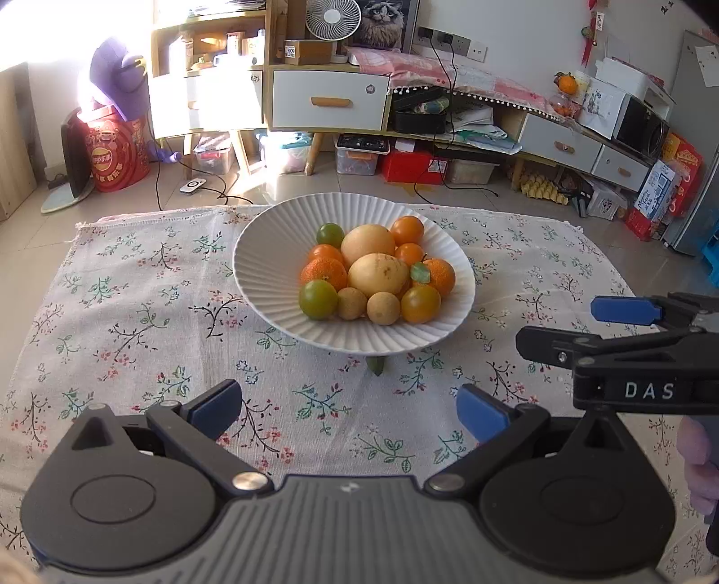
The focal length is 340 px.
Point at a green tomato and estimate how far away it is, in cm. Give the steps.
Location: (318, 294)
Opposite edges: (318, 280), (318, 320)
Size in pixels = 320 - 280 = 40 px
Actual size ≈ 2.9 cm
Depth = focal length * actual size / size in pixels = 340 * 2.9 / 40 = 24.6 cm
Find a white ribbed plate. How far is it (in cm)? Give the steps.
Location: (273, 246)
Opposite edges: (234, 252), (474, 296)
Size in pixels = sqrt((474 - 234)^2 + (296 - 252)^2) = 244 px
Actual size ≈ 20.7 cm
Depth = focal length * actual size / size in pixels = 340 * 20.7 / 244 = 28.8 cm
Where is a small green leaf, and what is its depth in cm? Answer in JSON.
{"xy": [420, 274], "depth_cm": 26.2}
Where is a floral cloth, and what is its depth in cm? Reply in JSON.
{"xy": [143, 319], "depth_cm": 25.9}
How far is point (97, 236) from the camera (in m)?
0.327
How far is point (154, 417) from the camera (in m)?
0.081
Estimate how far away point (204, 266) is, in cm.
31.4
